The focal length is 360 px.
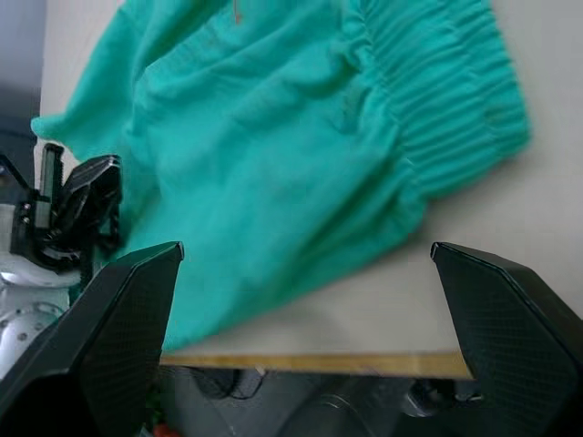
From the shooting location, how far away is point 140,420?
7.5 cm

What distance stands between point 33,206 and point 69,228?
25 millimetres

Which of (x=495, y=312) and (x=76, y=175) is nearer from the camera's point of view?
(x=495, y=312)

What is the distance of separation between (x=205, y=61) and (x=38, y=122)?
214mm

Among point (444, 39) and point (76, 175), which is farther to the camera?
point (76, 175)

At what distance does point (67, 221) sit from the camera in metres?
0.23

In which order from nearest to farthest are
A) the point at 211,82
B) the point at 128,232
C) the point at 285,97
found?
the point at 285,97 → the point at 211,82 → the point at 128,232

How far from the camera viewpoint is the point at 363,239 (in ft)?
0.37

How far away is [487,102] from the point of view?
3.45 inches

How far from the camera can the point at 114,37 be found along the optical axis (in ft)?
0.80

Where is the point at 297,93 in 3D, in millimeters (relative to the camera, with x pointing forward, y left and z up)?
(122, -1, 42)

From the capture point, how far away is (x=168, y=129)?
0.21m

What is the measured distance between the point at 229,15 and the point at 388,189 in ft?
0.42

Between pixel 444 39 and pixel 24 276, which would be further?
pixel 24 276

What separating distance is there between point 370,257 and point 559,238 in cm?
5.0

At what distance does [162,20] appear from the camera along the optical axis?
8.16 inches

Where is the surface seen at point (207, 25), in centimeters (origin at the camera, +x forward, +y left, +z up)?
(18.7, 4.6, 10.2)

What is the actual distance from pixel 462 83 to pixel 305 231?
0.197ft

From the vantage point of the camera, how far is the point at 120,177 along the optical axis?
8.53 inches

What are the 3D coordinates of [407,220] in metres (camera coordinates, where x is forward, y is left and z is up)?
(0.101, -0.032, -0.001)

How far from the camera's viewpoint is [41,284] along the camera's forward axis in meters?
0.26

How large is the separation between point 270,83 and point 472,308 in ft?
0.33

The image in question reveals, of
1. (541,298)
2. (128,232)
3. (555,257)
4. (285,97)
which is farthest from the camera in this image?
(128,232)
